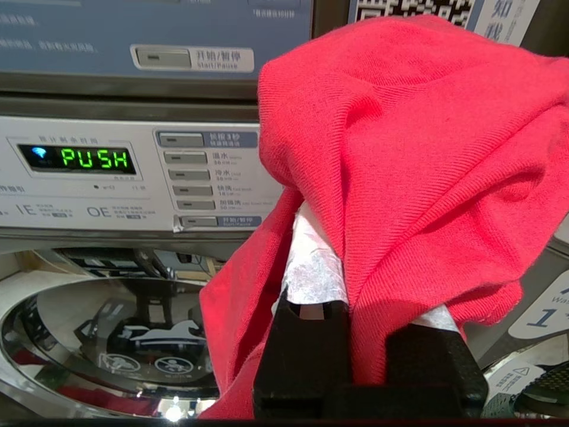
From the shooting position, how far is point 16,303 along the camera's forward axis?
1.469ft

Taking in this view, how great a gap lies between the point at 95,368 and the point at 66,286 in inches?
9.66

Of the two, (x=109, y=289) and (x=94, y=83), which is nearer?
(x=94, y=83)

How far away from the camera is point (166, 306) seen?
0.47 meters

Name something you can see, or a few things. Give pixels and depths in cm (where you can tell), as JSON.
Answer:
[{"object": "washer panel reading PUSH", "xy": [95, 159], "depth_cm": 26.6}, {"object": "red garment", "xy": [431, 147]}]

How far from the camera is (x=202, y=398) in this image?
0.68 m

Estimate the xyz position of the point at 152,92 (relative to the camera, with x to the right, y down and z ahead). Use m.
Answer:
(-0.076, -0.070, 0.226)

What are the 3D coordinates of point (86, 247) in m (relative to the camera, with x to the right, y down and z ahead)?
(-0.180, 0.031, 0.360)

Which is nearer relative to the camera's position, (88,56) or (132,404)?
(88,56)

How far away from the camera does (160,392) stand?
65.5cm

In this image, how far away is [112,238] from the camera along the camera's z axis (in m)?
0.33

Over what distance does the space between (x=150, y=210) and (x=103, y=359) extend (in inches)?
15.20

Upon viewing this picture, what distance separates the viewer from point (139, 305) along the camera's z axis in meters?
0.47

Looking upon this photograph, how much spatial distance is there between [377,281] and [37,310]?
0.50m

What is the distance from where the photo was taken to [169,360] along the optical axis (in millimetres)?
566

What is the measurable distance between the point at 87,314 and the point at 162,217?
25.8 cm

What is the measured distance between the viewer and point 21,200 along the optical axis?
30.0 cm

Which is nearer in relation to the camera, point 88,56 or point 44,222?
point 88,56
